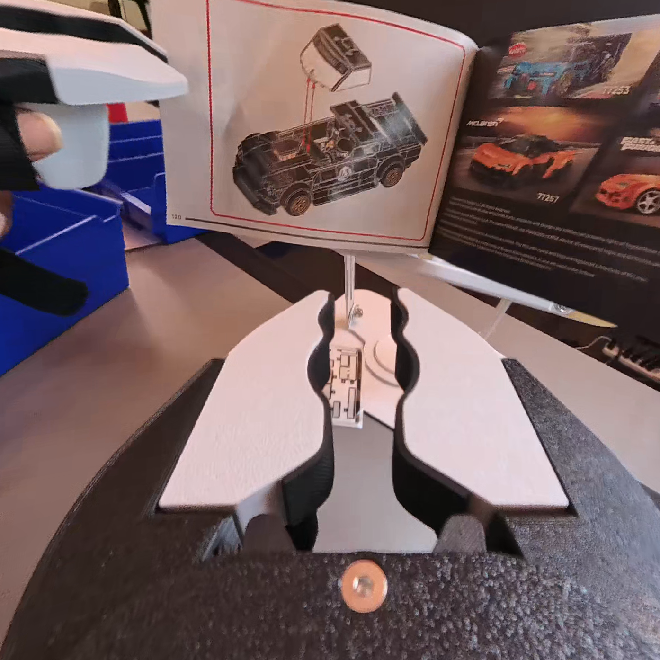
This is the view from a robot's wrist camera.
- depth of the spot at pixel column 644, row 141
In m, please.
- The camera is 0.14 meters from the spot at pixel column 644, row 141.
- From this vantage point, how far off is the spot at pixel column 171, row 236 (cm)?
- Its depth is about 54 centimeters.
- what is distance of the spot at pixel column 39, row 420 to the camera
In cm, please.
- About 33 centimeters.
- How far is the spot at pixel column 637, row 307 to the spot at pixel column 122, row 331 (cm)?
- The distance is about 44 centimeters.
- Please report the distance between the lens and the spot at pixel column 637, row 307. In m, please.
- Maybe 0.15 meters.
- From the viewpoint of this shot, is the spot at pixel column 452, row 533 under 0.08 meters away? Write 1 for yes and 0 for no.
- 1
